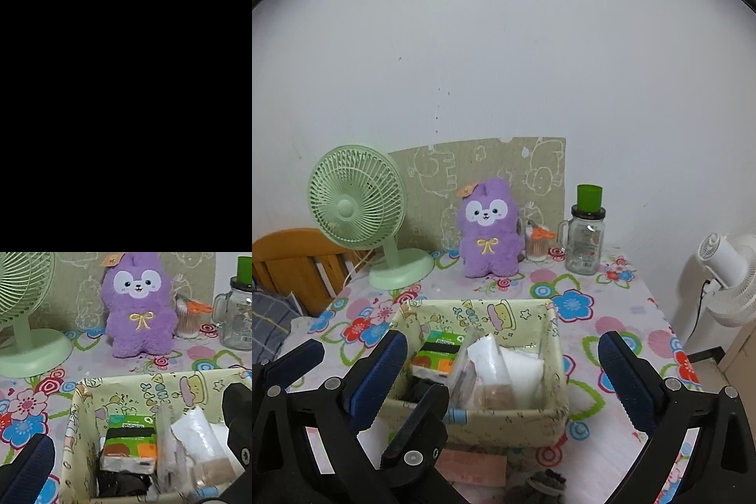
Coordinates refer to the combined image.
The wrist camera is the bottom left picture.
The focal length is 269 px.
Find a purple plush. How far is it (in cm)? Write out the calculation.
Pixel: (138, 305)
Edges: (105, 306), (172, 299)
Size in the image = sqrt((172 - 105)**2 + (306 - 299)**2) = 67 px
Actual size ~ 12.9 cm
Distance = focal length * actual size / size in the image = 269 * 12.9 / 67 = 51.8 cm
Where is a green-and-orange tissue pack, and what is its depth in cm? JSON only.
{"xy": [132, 440], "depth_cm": 26.5}
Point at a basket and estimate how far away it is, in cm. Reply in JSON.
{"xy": [156, 381], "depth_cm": 29.6}
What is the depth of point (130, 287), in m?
0.491
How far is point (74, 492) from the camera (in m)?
0.178
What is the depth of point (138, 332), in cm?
48.9
